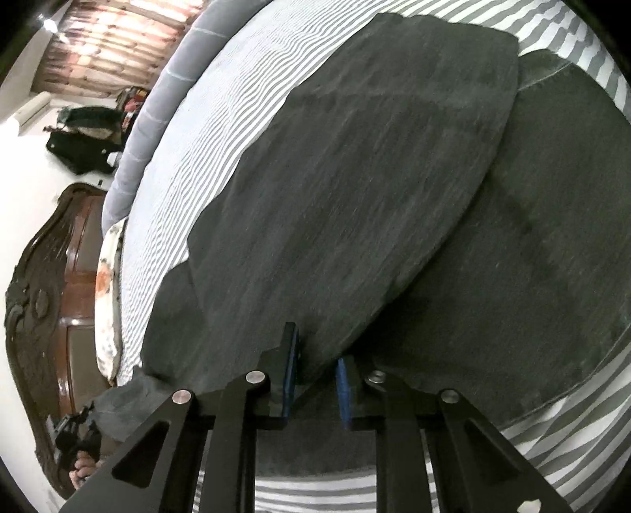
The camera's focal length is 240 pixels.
Estimate the camera's range to pixel <216, 124>. Measure in meters. Leave out the unit. Answer: 0.289
Is pixel <237, 289> in front of pixel <501, 362>, as seen from the camera? (Y/N) Answer: N
Which one is closer up, pixel <273, 371> or pixel <268, 293>? Answer: pixel <273, 371>
Depth comparison between pixel <416, 287> and pixel <334, 159>: which is farther? Answer: pixel <334, 159>
Distance between pixel <216, 124> and pixel <416, 287> please
Measure in meters. Leave out the unit. Answer: 0.346
